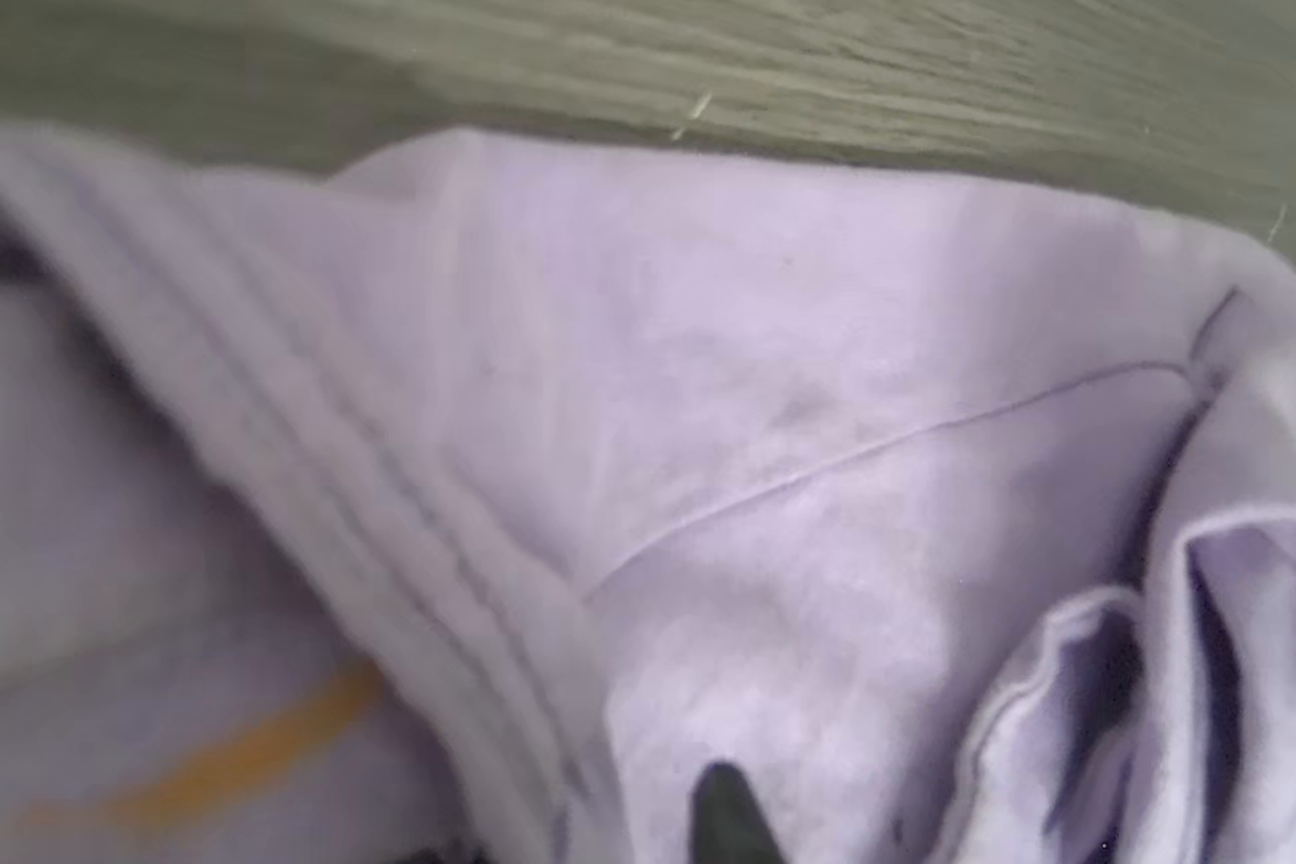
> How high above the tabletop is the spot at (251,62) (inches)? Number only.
0.0
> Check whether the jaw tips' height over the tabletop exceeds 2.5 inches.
nope
